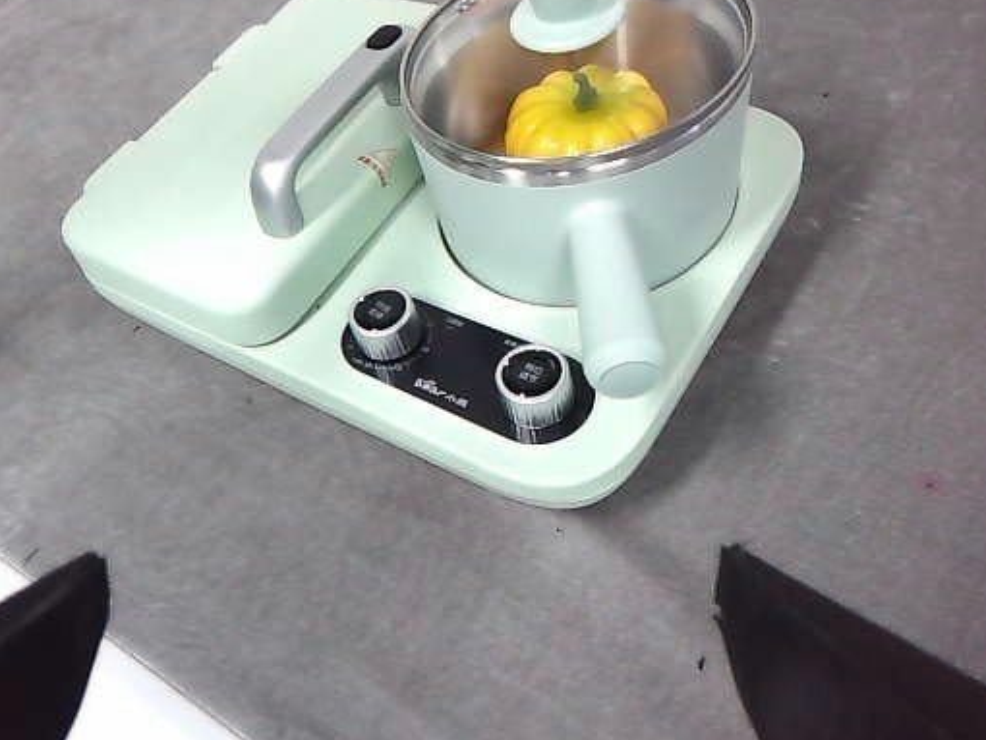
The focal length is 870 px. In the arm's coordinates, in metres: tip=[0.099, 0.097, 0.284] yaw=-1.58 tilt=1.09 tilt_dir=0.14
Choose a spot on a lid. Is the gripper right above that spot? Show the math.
Lid: pixel (656, 10)
Where the gripper would land: below the picture
Error right in the picture: about 0.083 m
Error up in the picture: about 0.335 m
Picture right, in the arm's axes = (cos(yaw), sin(yaw)) = (cos(-1.58), sin(-1.58)) = (-0.009, -1.000)
Picture up, in the arm's axes = (-sin(yaw), cos(yaw)) = (1.000, -0.009)
Move = error right * picture right + error up * picture up = 0.083 * (-0.009, -1.000) + 0.335 * (1.000, -0.009) = (0.334, -0.086) m
New position = tip + move = (0.099, 0.097) + (0.334, -0.086) = (0.433, 0.011) m
Length of the move = sqrt(0.334^2 + (-0.086)^2) = 0.345 m
Lined up (within 0.02 m)? 0.345 >= 0.02, so no
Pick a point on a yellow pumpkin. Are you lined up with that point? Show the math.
Yellow pumpkin: pixel (582, 111)
Where the gripper would land: below the picture
Error right in the picture: about 0.042 m
Error up in the picture: about 0.315 m
Picture right, in the arm's axes = (cos(yaw), sin(yaw)) = (cos(-1.58), sin(-1.58)) = (-0.009, -1.000)
Picture up, in the arm's axes = (-sin(yaw), cos(yaw)) = (1.000, -0.009)
Move = error right * picture right + error up * picture up = 0.042 * (-0.009, -1.000) + 0.315 * (1.000, -0.009) = (0.315, -0.045) m
New position = tip + move = (0.099, 0.097) + (0.315, -0.045) = (0.414, 0.052) m
Length of the move = sqrt(0.315^2 + (-0.045)^2) = 0.318 m
Lined up (within 0.02 m)? 0.318 >= 0.02, so no
